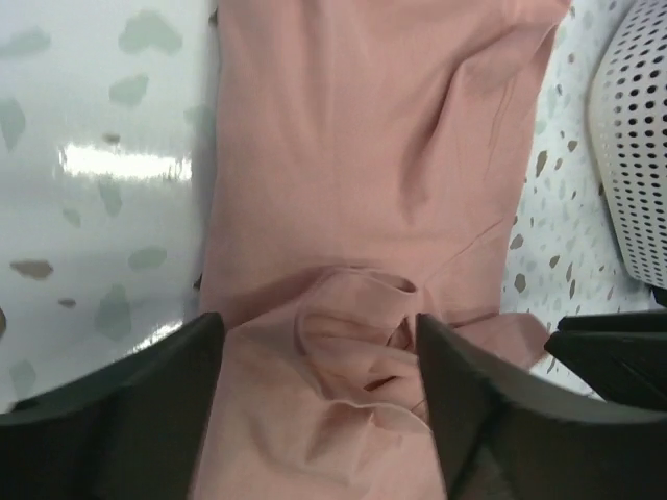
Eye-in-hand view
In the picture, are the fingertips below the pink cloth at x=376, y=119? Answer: yes
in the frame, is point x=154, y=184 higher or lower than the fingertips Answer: higher
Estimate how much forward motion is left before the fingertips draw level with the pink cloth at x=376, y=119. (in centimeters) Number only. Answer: 11.5
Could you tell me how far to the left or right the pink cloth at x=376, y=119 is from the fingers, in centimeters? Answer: right by 2.8
